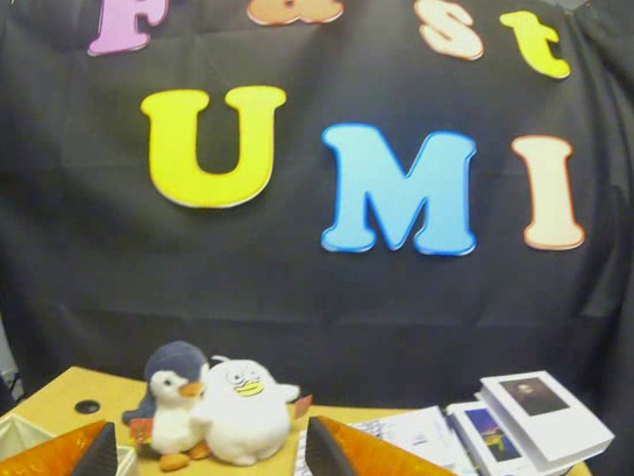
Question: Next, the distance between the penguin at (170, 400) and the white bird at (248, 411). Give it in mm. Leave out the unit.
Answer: 123

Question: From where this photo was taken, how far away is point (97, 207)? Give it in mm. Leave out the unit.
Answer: 835

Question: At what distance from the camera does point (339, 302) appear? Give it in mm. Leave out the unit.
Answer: 863

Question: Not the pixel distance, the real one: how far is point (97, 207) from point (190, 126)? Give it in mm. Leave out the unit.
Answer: 330

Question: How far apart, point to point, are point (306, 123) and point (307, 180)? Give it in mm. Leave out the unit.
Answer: 155

